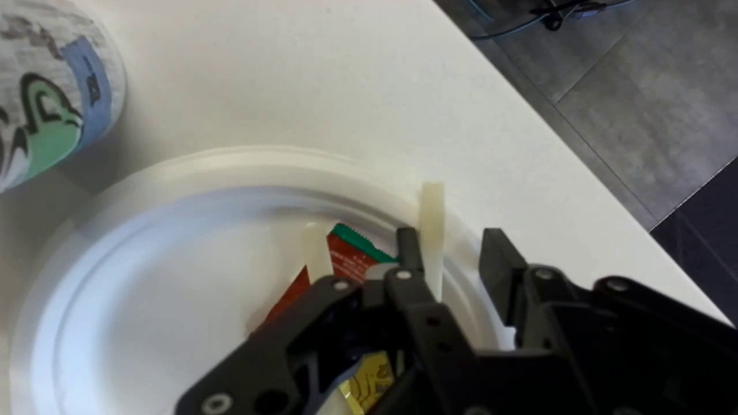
At which pixel can you see a plate, and how far away, in centimetres? Answer "unknown" if you can't see it.
Answer: (155,311), 19 cm
Looking at this photo, what's the depth of the surface at (391,137)? I need it in centimetres.
Answer: 18 cm.
For this photo, is the surface at (696,117) or the surface at (536,298) closer to the camera?
Answer: The surface at (536,298).
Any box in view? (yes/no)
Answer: No.
